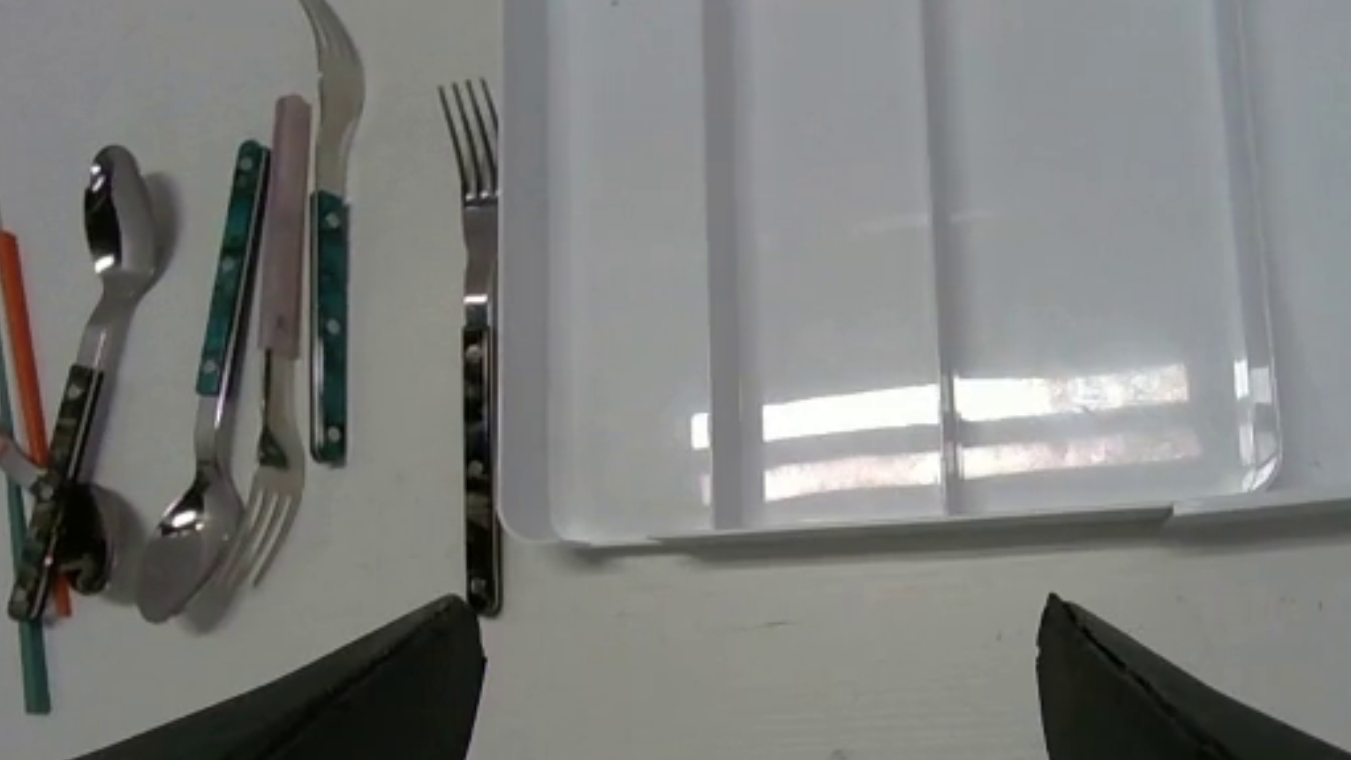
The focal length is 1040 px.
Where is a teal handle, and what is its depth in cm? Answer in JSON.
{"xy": [237, 250], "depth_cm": 45.1}
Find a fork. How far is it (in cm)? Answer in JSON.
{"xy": [472, 125], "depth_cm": 43.6}
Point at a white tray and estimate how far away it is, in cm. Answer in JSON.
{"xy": [939, 184], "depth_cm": 38.0}
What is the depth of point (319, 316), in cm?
44.0
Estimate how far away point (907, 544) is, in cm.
37.3
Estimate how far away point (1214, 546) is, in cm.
34.8
